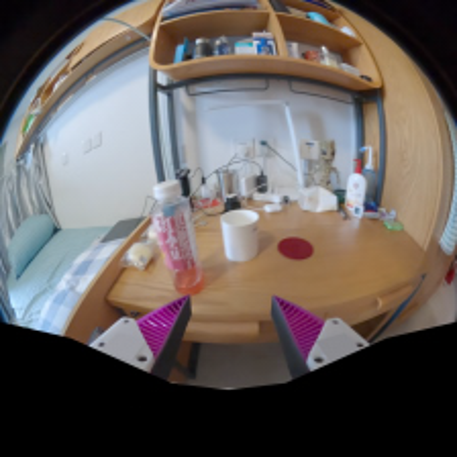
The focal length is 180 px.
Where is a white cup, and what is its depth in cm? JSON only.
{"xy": [241, 235], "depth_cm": 33.2}
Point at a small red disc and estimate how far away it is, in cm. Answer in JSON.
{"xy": [296, 249], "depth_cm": 38.2}
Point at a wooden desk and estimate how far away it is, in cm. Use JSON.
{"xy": [307, 286], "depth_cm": 28.4}
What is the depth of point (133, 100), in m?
0.59
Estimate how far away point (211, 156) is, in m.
0.70
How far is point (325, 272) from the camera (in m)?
0.31
